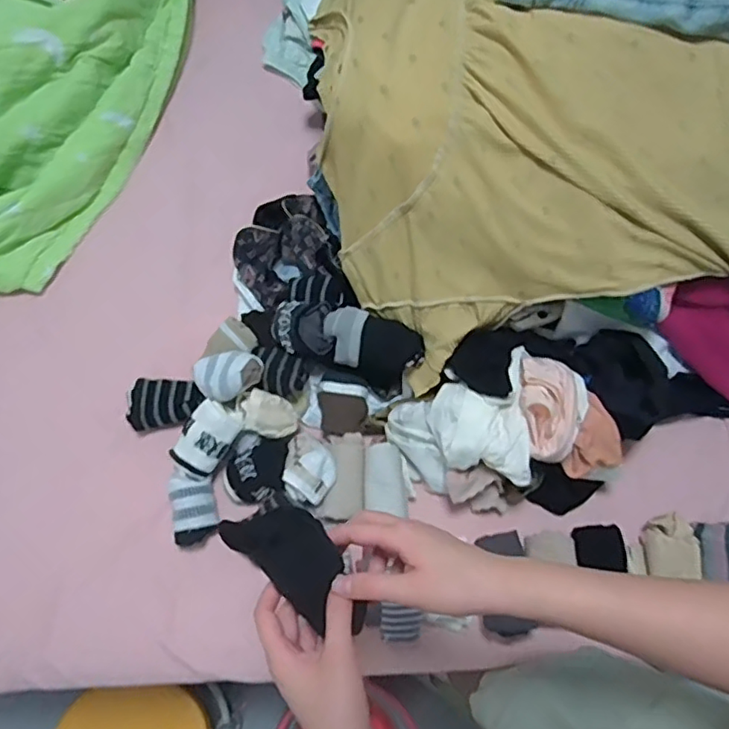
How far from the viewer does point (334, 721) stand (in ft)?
1.203

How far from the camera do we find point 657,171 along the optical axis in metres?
0.604

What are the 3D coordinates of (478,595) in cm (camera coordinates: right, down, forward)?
(7.5, 15.1, 39.1)

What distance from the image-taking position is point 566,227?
24.65 inches

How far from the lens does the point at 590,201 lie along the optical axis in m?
0.612

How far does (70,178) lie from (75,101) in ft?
0.356

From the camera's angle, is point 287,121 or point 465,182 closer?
point 465,182

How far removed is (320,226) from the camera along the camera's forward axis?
844mm

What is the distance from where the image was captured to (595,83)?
58.3 centimetres

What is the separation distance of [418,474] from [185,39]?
773mm

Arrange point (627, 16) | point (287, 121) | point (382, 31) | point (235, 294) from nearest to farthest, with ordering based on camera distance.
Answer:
1. point (627, 16)
2. point (382, 31)
3. point (235, 294)
4. point (287, 121)

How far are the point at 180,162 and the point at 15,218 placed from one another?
24.1cm

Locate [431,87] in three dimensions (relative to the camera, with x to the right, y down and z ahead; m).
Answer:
(0.069, -0.284, 0.613)

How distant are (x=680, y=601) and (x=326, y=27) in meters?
0.703

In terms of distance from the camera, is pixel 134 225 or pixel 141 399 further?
pixel 134 225

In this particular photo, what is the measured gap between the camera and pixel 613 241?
0.623 m

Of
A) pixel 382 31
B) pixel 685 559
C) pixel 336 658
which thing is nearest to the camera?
pixel 336 658

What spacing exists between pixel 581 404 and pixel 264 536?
1.411 ft

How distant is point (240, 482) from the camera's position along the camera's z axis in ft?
2.380

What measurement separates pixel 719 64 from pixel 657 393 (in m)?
0.358

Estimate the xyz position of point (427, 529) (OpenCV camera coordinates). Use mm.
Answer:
(45, 119, 429)

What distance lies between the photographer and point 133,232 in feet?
2.816
